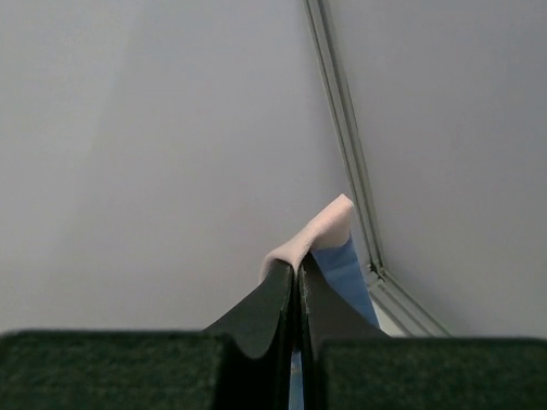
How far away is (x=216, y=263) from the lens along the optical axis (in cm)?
82.9

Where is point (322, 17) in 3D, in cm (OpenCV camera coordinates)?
(7.9, -29.7, 66.7)

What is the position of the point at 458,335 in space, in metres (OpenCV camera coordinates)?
(0.015, 0.010, 0.033)

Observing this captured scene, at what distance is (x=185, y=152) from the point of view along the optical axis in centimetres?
69.1

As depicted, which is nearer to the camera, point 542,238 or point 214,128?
point 542,238

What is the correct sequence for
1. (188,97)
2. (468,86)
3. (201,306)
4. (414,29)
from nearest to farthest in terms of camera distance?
(468,86), (414,29), (188,97), (201,306)

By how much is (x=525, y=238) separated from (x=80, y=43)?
616 mm

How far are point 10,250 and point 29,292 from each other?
0.280 ft

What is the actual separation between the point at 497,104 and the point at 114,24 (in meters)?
0.48

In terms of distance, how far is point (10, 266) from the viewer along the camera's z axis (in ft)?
2.17

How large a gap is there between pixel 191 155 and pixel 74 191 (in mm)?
181

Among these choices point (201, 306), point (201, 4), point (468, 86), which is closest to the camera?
point (468, 86)

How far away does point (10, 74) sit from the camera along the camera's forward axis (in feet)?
1.78

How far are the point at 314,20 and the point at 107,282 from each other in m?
0.56

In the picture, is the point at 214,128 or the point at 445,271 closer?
the point at 214,128

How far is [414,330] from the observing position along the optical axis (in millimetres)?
829

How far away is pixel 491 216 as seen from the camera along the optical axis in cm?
54.7

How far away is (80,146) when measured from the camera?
620mm

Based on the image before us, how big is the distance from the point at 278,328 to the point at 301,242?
56 mm

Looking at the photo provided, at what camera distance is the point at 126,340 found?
3.4 centimetres

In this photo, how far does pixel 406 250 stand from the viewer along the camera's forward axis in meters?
0.85

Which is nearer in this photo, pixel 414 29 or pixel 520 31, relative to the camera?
pixel 520 31

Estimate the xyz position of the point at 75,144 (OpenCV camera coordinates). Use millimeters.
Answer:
(-279, -85, 616)
